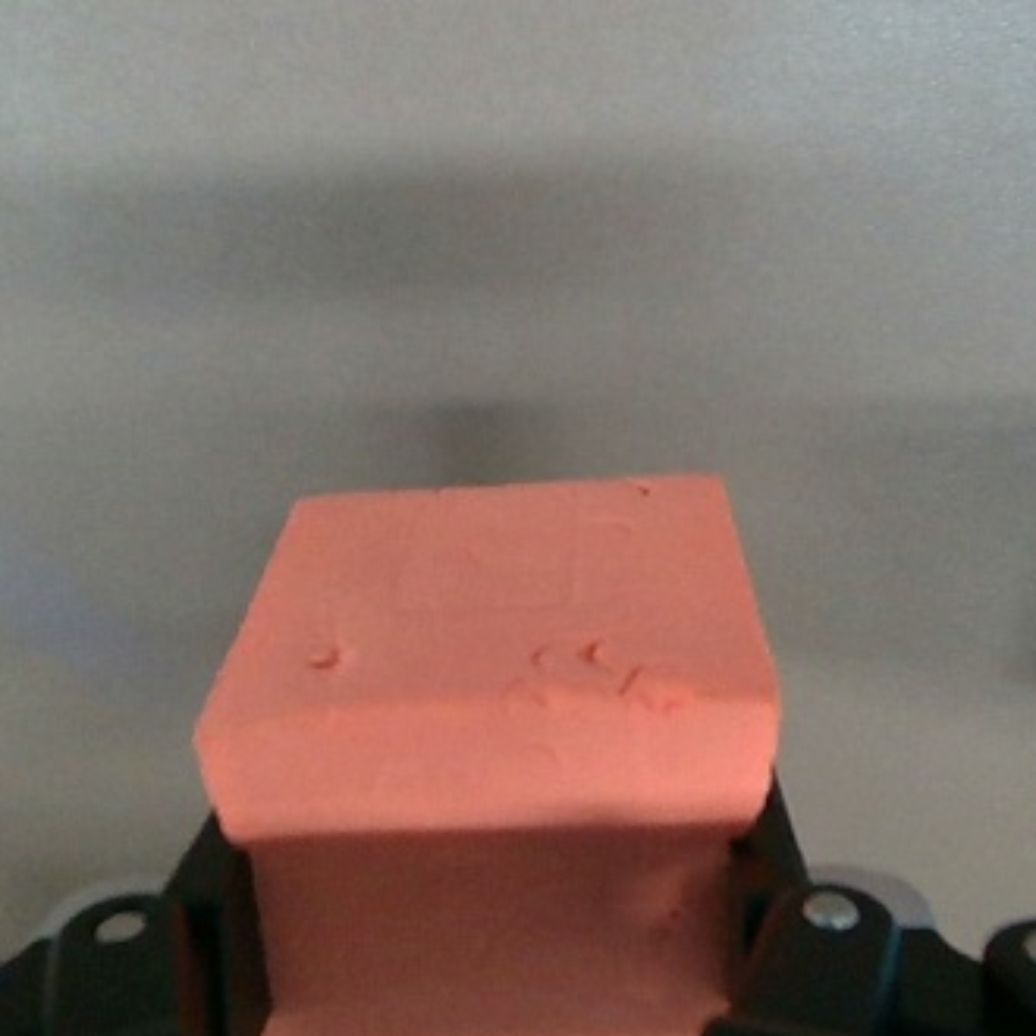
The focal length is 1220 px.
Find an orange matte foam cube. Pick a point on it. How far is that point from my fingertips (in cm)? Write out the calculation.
Where the fingertips would meet: at (507, 799), depth ≈ 16.4 cm
Orange matte foam cube: at (488, 729), depth ≈ 12.5 cm
Ahead = object depth − fingertip depth = 12.5 − 16.4 = -3.9 cm
Right of the fingertips ≈ 0.1 cm
Down from the fingertips ≈ -2.1 cm
Distance = √(ahead² + right² + down²) = √((-3.9)² + 0.1² + (-2.1)²) = 4.4 cm
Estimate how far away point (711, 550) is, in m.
0.155
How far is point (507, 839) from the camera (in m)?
0.128
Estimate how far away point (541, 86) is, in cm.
26.7
